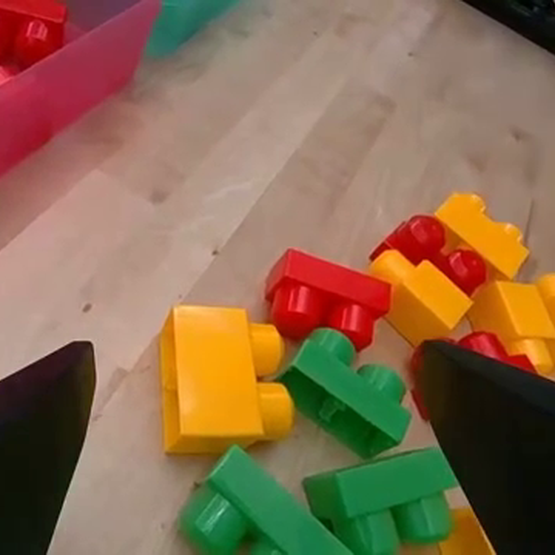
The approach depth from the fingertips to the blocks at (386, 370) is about 5.3 in.
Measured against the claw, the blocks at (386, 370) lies right.
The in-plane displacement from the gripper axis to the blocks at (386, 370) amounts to 3.3 in right and 3.0 in down.
